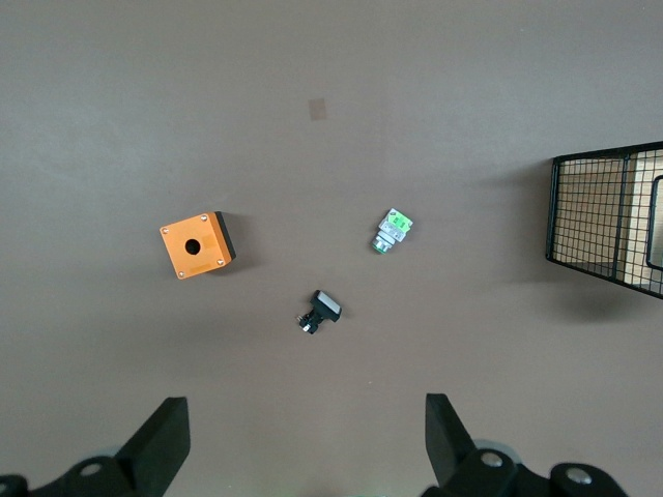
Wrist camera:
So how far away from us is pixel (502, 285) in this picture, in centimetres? Approx. 62.9 centimetres
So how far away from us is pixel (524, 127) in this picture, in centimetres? Approx. 58.8 centimetres
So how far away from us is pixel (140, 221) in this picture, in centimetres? Approx. 60.9 centimetres
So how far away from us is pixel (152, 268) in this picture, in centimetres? Approx. 62.2 centimetres
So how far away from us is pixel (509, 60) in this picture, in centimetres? Approx. 57.1 centimetres
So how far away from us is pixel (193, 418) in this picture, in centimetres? Approx. 66.8 centimetres
